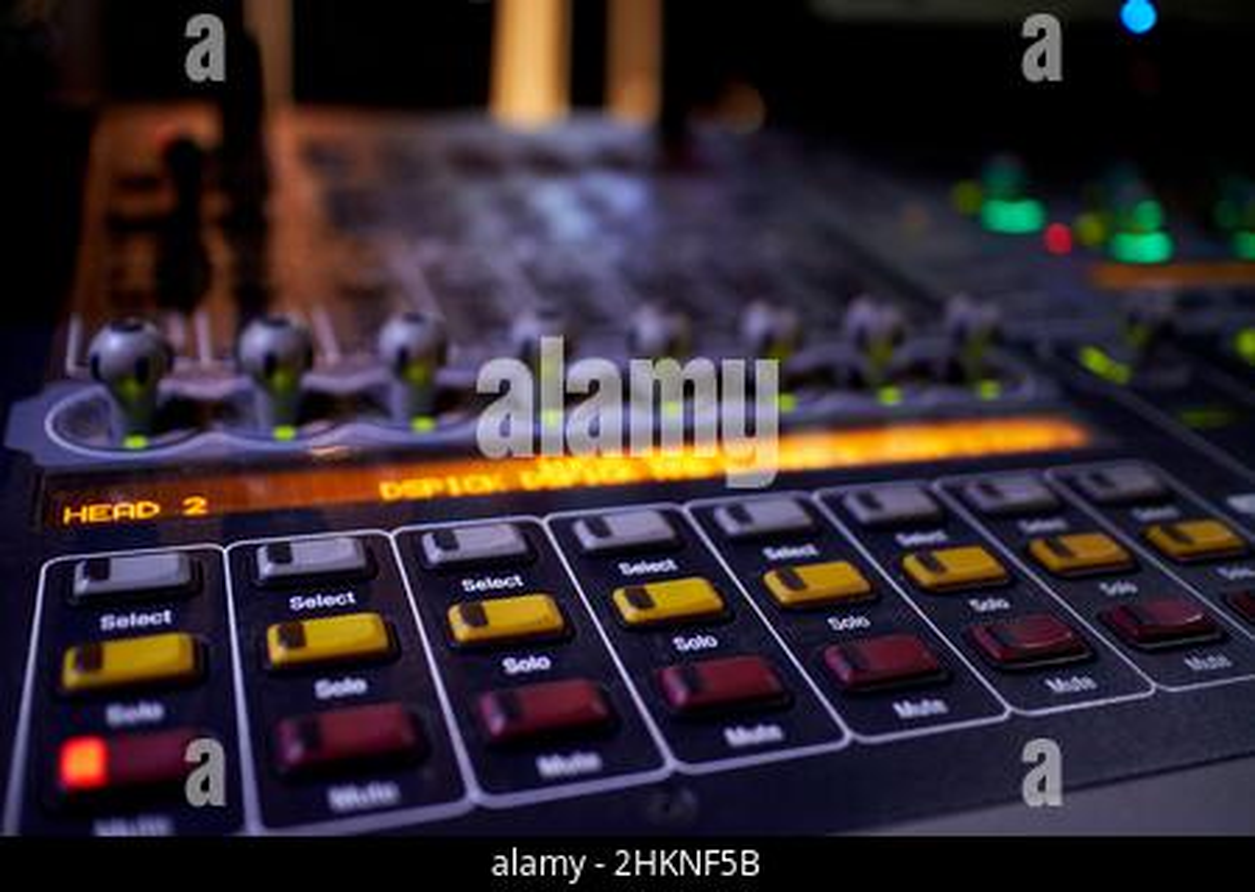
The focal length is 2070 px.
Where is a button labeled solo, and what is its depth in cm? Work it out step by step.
Position in the image: (327, 642)
Edge pixels: (266, 648), (391, 636)
Apparent size = √((391 − 266)² + (648 − 636)²) = 126 px
Physical size ≈ 1.5 cm
Distance = focal length × physical size ÷ apparent size = 2070 × 1.5 ÷ 126 = 24.6 cm
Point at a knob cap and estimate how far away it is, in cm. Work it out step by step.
Position in the image: (132, 374)
Edge pixels: (129, 319), (135, 436)
Apparent size = √((135 − 129)² + (436 − 319)²) = 117 px
Physical size ≈ 1.6 cm
Distance = focal length × physical size ÷ apparent size = 2070 × 1.6 ÷ 117 = 28.3 cm
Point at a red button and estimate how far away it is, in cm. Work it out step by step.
Position in the image: (347, 737)
Edge pixels: (277, 748), (419, 731)
Apparent size = √((419 − 277)² + (748 − 731)²) = 143 px
Physical size ≈ 1.6 cm
Distance = focal length × physical size ÷ apparent size = 2070 × 1.6 ÷ 143 = 23.2 cm
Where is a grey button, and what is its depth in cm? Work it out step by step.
Position in the image: (135, 578)
Edge pixels: (76, 581), (196, 572)
Apparent size = √((196 − 76)² + (581 − 572)²) = 120 px
Physical size ≈ 1.5 cm
Distance = focal length × physical size ÷ apparent size = 2070 × 1.5 ÷ 120 = 25.9 cm
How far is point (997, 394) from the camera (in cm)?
33.7
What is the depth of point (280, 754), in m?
0.230
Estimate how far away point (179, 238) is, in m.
0.357
